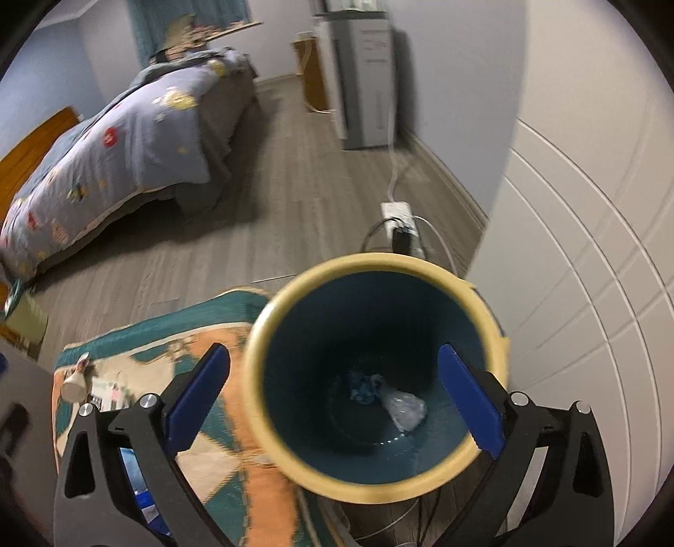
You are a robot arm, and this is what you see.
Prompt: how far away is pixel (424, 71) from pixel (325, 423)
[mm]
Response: around 1001 mm

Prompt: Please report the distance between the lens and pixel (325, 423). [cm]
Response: around 39.2 cm

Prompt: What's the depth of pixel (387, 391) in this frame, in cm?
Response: around 40.9 cm

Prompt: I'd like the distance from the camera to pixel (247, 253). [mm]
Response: around 710 mm

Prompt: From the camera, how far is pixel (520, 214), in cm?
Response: around 27.3 cm

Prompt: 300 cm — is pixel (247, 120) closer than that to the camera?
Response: yes

